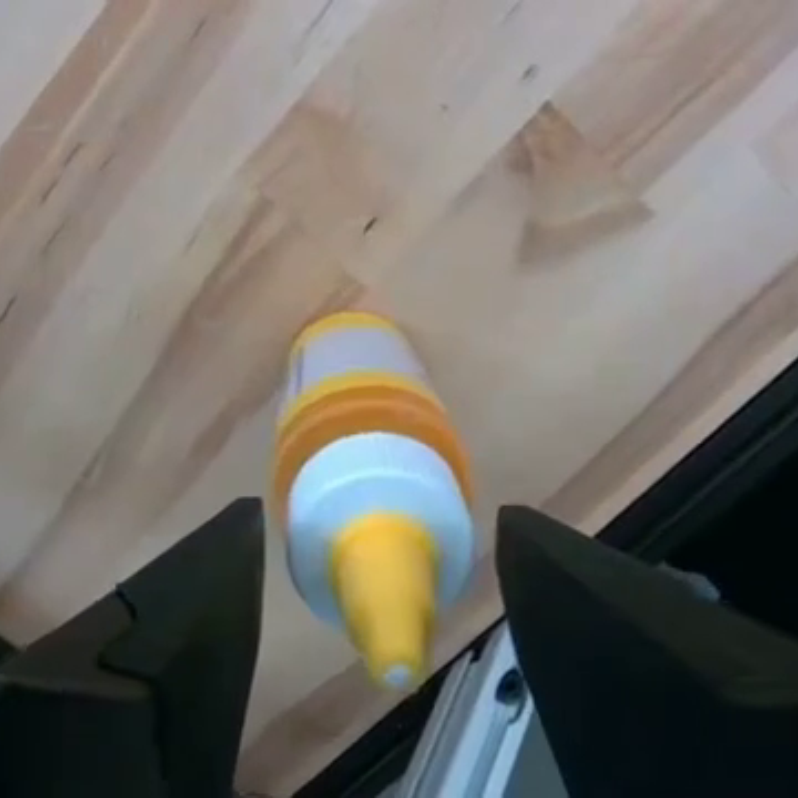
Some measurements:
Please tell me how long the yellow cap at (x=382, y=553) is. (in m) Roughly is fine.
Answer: Approx. 0.02 m.
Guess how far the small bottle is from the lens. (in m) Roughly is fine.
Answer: Approx. 0.10 m.
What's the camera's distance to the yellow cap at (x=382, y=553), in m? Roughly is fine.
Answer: Approx. 0.09 m.
